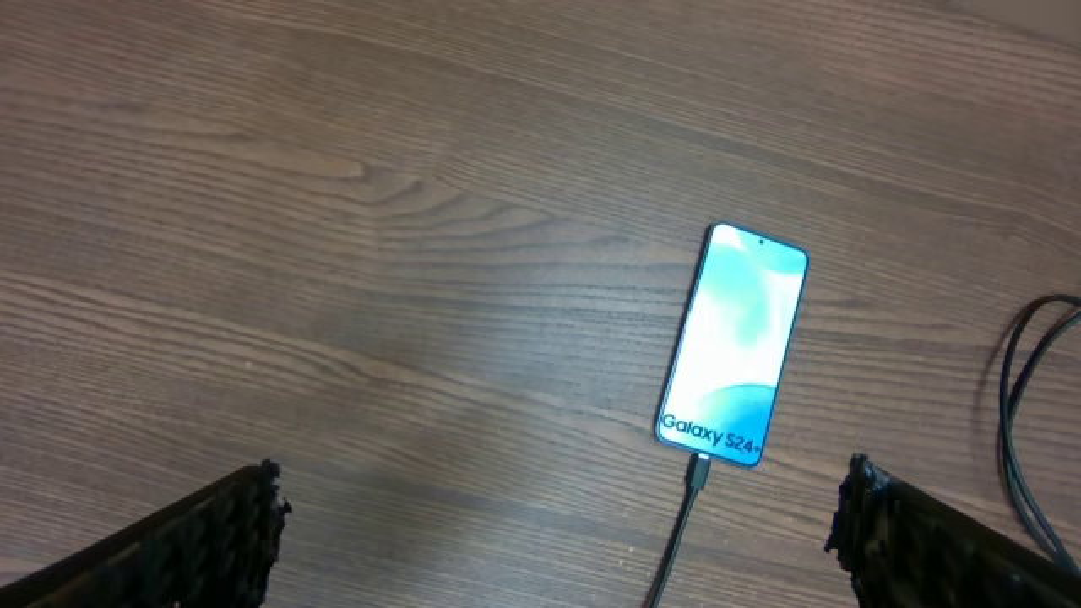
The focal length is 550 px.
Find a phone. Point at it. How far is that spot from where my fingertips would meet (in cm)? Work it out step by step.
Where the fingertips would meet: pixel (536, 499), depth ≈ 9.5 cm
Phone: pixel (715, 414), depth ≈ 36.7 cm
Ahead = object depth - fingertip depth = 36.7 - 9.5 = 27.2 cm
Right of the fingertips ≈ 11.7 cm
Down from the fingertips ≈ 4.0 cm
Distance = √(ahead² + right² + down²) = √(27.2² + 11.7² + 4.0²) = 29.9 cm
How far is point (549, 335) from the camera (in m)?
0.369
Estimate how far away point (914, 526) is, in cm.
7.5
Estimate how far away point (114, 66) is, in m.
0.359
